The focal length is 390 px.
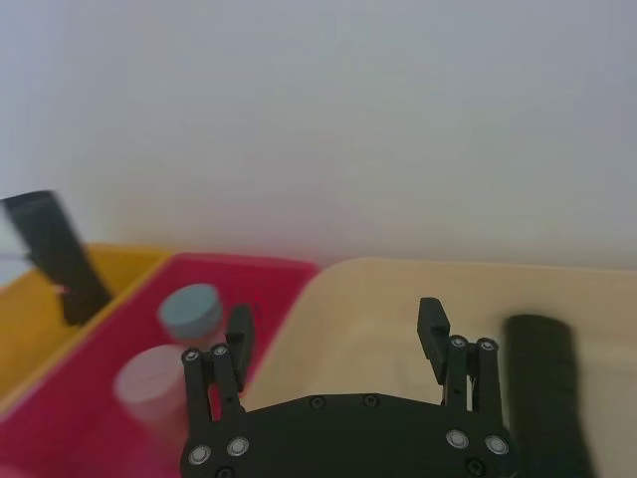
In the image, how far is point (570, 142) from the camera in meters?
0.281

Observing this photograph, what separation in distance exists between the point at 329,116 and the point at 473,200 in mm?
141

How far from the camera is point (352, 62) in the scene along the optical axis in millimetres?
298

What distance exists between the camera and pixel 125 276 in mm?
475

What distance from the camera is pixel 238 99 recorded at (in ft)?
1.153

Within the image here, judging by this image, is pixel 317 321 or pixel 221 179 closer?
pixel 317 321

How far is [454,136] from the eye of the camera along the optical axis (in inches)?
12.07

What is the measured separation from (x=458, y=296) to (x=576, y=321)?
0.305 ft

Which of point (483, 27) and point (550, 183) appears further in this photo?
point (550, 183)

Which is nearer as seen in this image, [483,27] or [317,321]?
[483,27]

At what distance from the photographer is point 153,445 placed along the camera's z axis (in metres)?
0.317

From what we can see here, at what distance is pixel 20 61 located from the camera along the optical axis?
1.357ft

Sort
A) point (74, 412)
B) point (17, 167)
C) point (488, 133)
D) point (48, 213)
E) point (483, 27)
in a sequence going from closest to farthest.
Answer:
1. point (483, 27)
2. point (488, 133)
3. point (74, 412)
4. point (48, 213)
5. point (17, 167)

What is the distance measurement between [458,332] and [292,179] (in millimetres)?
211

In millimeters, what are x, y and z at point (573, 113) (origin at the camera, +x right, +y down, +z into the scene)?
(176, -87, 268)

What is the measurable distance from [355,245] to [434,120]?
0.148m

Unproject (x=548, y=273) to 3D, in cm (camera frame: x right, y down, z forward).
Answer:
(17.9, 2.7, 30.4)

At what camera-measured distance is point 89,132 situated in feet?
1.438

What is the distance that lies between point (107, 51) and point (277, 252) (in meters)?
0.258

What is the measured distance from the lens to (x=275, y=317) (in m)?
0.410

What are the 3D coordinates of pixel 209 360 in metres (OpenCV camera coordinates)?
(-0.042, 0.046, 0.147)

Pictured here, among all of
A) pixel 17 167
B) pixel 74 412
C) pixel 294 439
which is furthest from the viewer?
pixel 17 167

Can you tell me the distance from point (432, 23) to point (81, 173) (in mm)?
437
